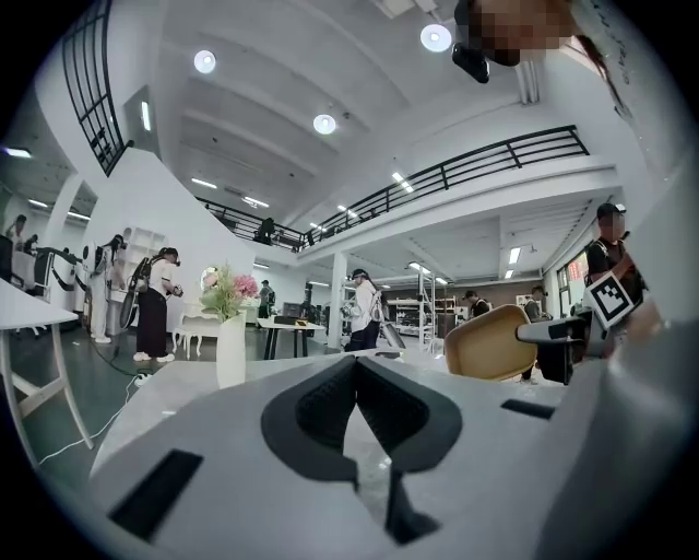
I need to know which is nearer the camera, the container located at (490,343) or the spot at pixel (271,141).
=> The container located at (490,343).
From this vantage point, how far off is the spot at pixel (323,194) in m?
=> 4.87 m.
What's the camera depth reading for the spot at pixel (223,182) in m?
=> 4.25 m.
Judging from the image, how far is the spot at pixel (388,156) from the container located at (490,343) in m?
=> 4.71 m.
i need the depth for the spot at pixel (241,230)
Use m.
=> 4.17 m.
